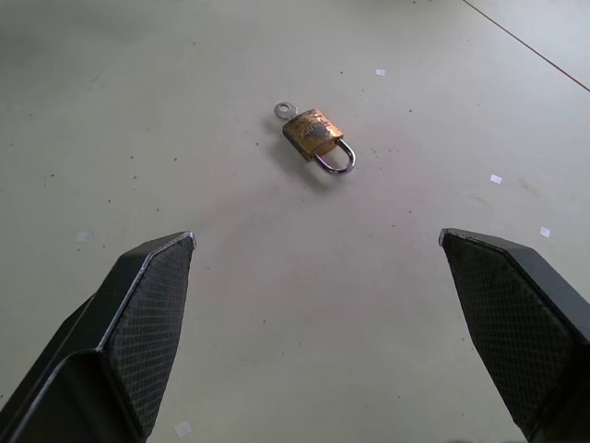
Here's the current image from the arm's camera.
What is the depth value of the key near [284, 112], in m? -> Its depth is about 0.214 metres.
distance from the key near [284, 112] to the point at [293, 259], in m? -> Around 0.093 metres, point to point.
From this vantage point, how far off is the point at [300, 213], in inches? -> Roughly 7.3 inches from the viewpoint.
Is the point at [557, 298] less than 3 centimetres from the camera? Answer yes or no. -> No.
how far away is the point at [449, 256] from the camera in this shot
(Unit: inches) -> 3.8 inches or so.
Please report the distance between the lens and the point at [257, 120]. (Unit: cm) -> About 21.1 centimetres.
